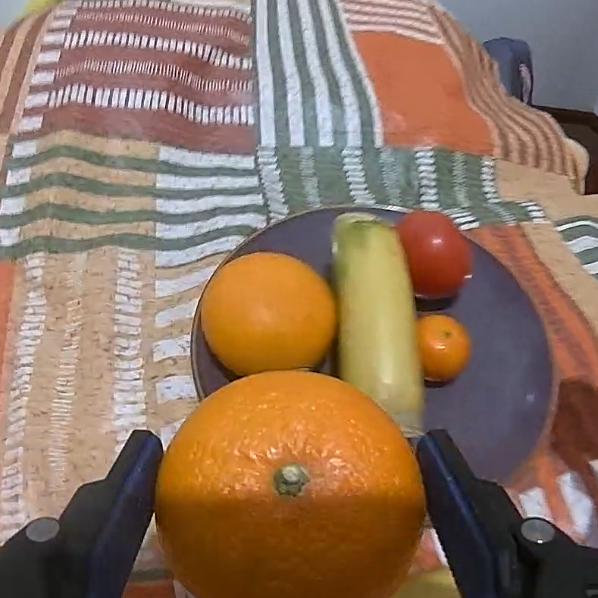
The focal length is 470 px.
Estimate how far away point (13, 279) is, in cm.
24.8
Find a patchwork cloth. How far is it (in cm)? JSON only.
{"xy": [2, 323], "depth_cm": 23.3}
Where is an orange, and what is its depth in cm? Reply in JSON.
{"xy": [289, 486], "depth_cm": 8.9}
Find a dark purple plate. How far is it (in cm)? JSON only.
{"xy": [495, 408], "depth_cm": 22.0}
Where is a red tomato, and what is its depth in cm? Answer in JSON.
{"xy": [436, 247], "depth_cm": 23.3}
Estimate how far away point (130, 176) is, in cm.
30.3
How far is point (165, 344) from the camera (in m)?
0.234
